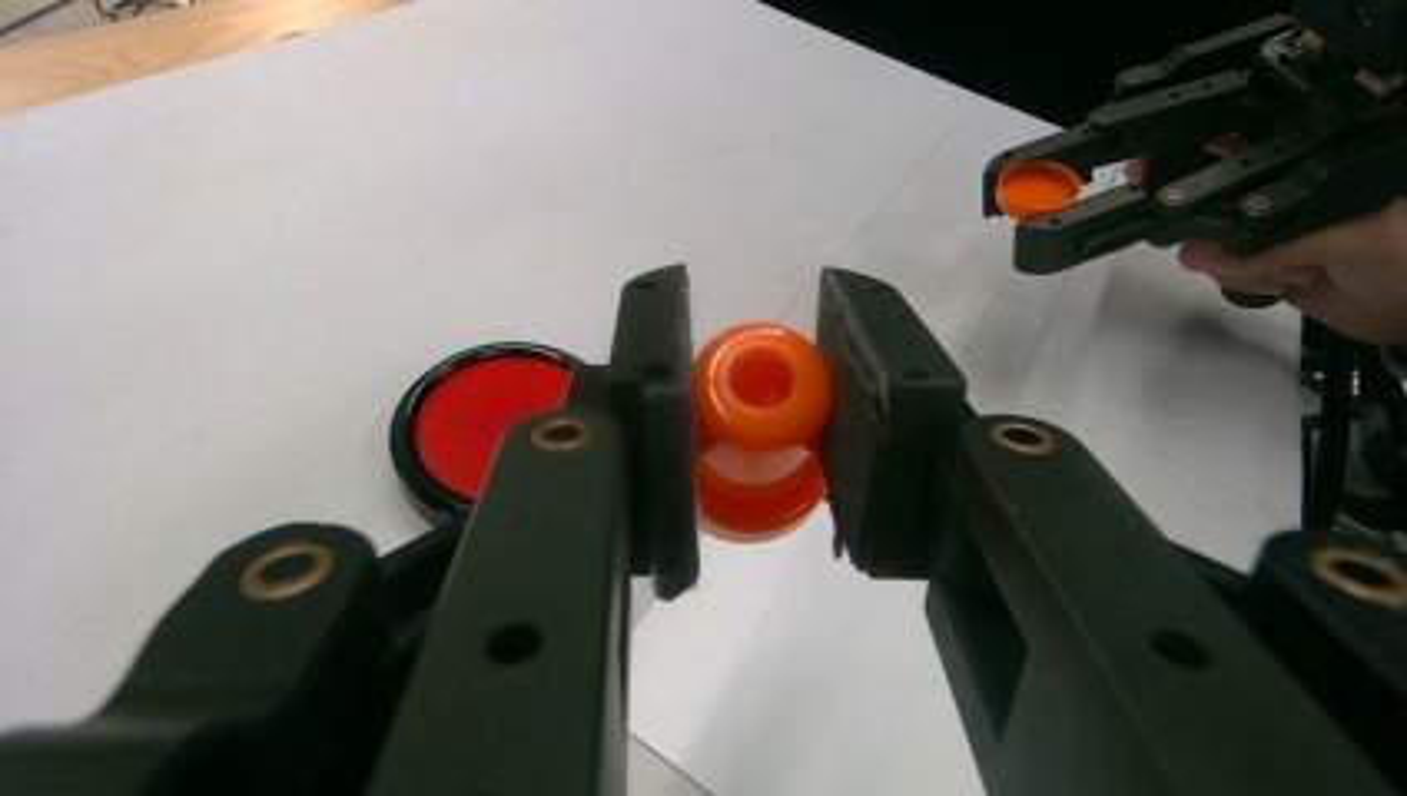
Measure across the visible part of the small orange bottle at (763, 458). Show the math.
Physical span ≈ 3.2 cm
Edges: (763, 323), (763, 538)
Span in the image = 538 - 323 = 215 px
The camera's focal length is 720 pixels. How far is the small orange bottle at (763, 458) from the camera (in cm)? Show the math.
Depth = focal length · physical span / span in the image = 720 · 3.2 / 215 = 10.7 cm
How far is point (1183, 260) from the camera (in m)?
0.26
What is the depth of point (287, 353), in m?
0.23
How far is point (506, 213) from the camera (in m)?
0.30
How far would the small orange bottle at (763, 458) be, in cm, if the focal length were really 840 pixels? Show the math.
Depth = focal length · physical span / span in the image = 840 · 3.2 / 215 = 12.5 cm
